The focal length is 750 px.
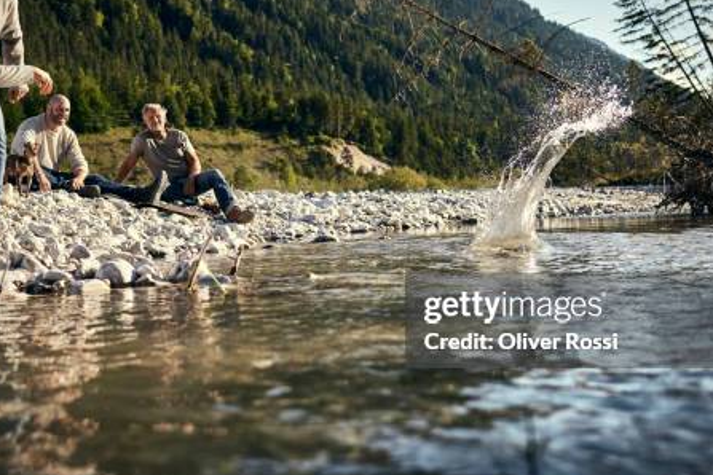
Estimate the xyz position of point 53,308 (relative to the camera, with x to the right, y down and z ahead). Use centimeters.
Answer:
(-193, 45, 467)

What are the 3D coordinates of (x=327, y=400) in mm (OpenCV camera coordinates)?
(-93, 519, 2389)

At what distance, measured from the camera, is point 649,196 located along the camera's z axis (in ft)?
118

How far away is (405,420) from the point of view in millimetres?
2176

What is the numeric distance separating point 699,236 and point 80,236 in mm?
7556

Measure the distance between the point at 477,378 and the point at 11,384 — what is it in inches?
66.5

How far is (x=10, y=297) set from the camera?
519cm

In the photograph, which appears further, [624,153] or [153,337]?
[624,153]

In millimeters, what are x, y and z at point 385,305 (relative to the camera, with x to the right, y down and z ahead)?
(174, 414, 4603)

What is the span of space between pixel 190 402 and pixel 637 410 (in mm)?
1360

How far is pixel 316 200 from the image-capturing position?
22.7 m

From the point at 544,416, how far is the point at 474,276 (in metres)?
3.80

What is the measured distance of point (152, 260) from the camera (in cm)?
773

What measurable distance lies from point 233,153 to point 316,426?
78268 millimetres

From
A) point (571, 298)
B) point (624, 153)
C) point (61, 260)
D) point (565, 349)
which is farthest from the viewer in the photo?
point (624, 153)

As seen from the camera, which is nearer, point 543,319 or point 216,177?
point 543,319

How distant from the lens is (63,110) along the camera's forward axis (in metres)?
9.24

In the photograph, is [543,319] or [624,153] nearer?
[543,319]

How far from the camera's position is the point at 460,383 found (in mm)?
2617

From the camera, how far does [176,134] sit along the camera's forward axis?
9.64m

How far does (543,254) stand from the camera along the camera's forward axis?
26.5ft

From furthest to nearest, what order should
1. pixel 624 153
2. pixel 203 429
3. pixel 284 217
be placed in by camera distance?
1. pixel 624 153
2. pixel 284 217
3. pixel 203 429

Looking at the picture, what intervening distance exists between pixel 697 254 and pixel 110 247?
5941 millimetres
